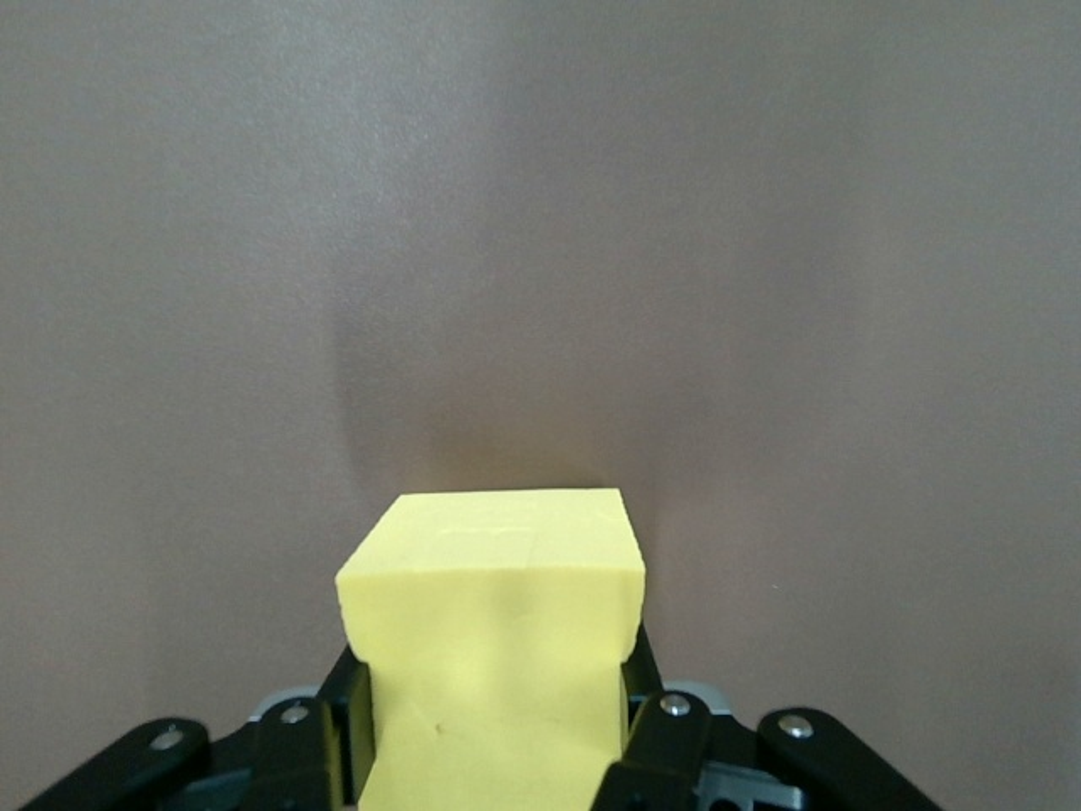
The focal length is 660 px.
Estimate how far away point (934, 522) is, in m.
0.195
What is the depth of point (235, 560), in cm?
18.8
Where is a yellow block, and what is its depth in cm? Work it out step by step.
Location: (494, 604)
Edge pixels: (353, 650), (630, 650)
Apparent size = 630 - 353 = 277 px
True size ≈ 5.5 cm
Depth = focal length · true size / apparent size = 660 · 5.5 / 277 = 13.1 cm
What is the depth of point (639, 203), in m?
0.180
